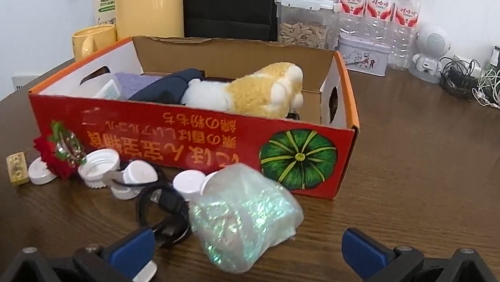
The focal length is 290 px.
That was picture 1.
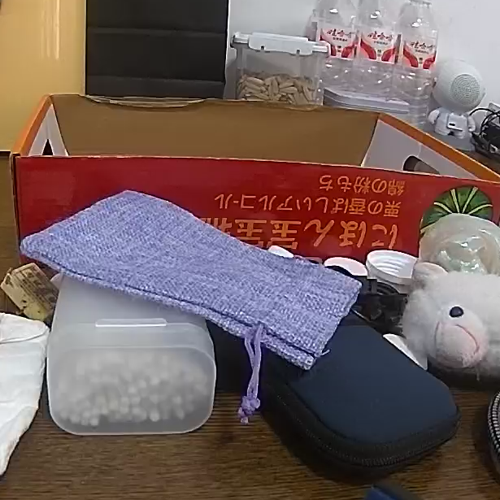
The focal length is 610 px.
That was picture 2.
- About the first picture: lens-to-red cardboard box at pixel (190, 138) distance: 23.0 centimetres
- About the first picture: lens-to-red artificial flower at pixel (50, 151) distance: 21.6 centimetres
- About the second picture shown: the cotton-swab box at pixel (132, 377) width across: 6.4 centimetres
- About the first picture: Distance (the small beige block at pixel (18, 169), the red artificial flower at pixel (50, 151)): 6.1 centimetres
